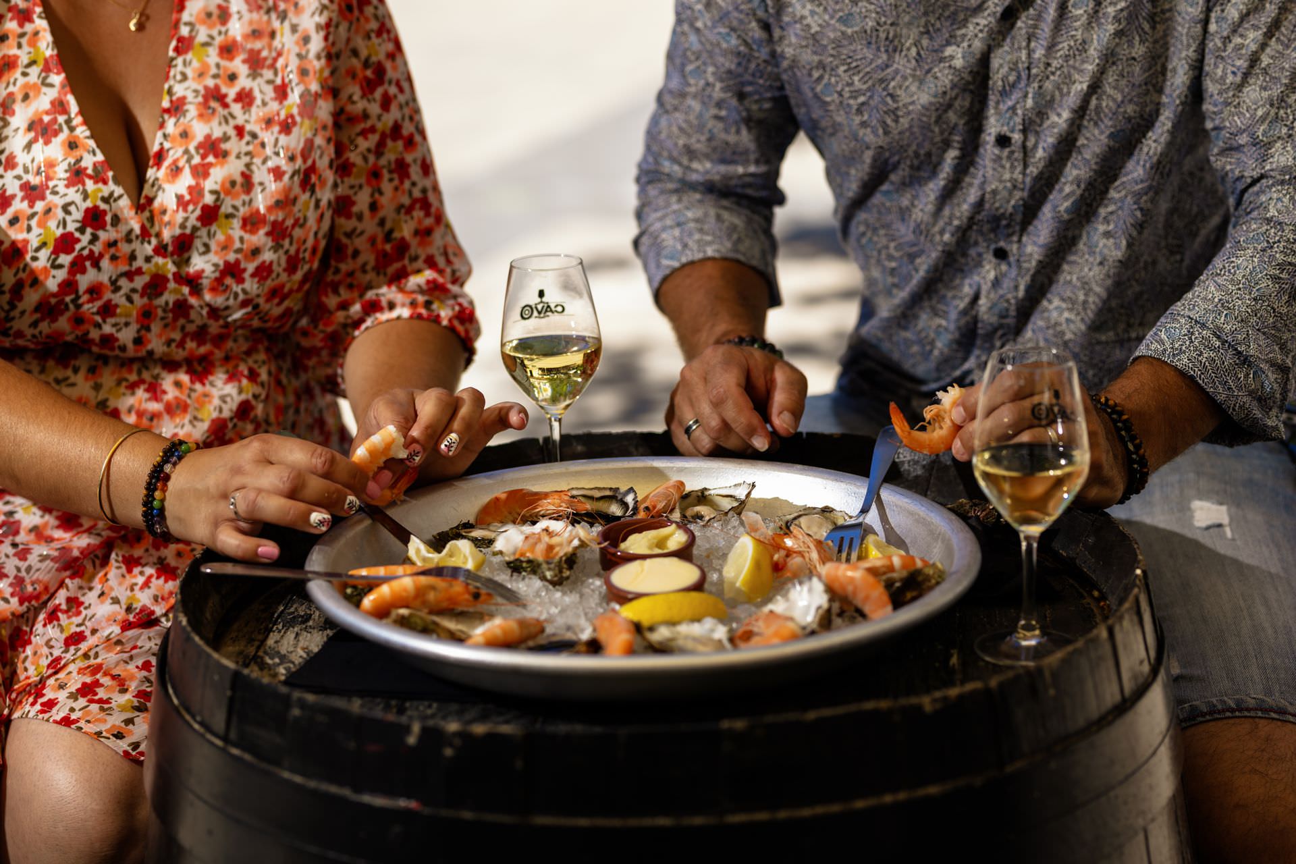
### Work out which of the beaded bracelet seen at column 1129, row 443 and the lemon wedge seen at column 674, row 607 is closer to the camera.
the lemon wedge

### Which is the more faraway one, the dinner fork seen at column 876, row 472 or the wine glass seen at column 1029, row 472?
the dinner fork

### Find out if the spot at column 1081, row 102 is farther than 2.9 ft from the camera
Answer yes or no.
yes

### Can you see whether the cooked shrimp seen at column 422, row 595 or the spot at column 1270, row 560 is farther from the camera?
the spot at column 1270, row 560

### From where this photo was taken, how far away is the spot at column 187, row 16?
5.1 ft

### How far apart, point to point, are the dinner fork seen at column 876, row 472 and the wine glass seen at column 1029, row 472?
0.7 ft

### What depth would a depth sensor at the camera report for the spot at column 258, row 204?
5.1 ft

